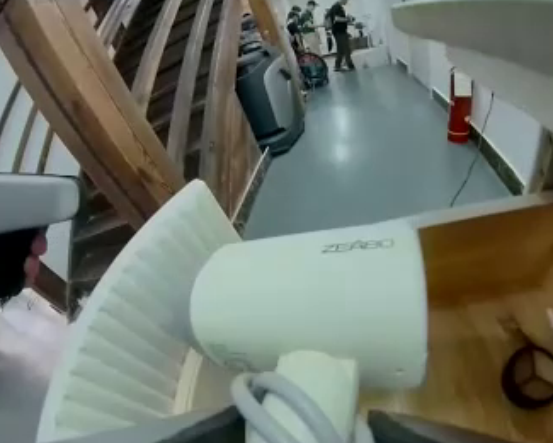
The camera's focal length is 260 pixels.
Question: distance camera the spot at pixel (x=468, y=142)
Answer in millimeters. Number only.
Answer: 1370

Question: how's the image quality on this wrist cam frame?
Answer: Bright enough to read the scene, but it's a bit soft and the far background is blurry.

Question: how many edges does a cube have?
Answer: 12 edges

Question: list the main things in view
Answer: white hair dryer, ribbed white object, wooden drawer or box, wooden railing, red fire extinguisher, dark bin-like object, people

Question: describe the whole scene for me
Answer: A white hair dryer with a grey cord fills the foreground, next to a ribbed white object and an open wooden drawer or box. Behind it a grey floor stretches back past a wooden railing, a dark bin-like object and a red fire extinguisher. A few people in dark clothes are at the far end.

